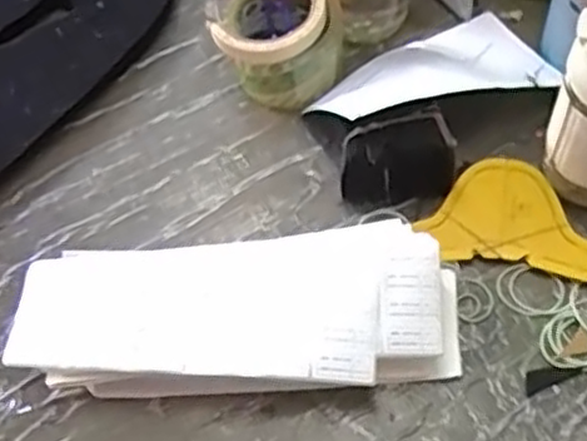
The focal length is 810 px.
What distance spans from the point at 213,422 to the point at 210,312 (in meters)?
0.08

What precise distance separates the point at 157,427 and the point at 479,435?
8.83 inches

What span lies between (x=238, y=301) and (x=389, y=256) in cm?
11.0

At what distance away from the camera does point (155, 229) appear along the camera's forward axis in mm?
641

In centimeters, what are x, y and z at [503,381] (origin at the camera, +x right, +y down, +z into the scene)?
(14.8, 11.3, 56.1)

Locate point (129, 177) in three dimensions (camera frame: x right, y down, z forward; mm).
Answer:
(-133, -35, 668)

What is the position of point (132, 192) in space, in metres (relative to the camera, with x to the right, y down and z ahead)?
(-0.129, -0.022, 0.659)

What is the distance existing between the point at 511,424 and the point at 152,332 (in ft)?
0.83

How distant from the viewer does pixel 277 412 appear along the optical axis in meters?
0.56

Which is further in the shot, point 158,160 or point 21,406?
point 158,160

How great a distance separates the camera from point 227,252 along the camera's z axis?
0.58m

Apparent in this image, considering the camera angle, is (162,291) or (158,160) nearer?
(162,291)

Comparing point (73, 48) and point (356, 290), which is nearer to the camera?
point (356, 290)

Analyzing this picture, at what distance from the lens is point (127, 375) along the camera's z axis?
0.55m

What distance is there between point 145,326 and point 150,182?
145mm

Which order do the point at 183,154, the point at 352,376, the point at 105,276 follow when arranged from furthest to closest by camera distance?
the point at 183,154
the point at 105,276
the point at 352,376

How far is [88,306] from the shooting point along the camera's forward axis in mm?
577

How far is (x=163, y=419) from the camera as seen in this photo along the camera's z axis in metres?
0.57

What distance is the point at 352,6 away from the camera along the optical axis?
71.8cm

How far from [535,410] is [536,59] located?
0.953ft

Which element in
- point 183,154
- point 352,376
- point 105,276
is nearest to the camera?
point 352,376

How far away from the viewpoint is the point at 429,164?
1.982ft

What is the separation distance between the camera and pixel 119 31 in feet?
2.36
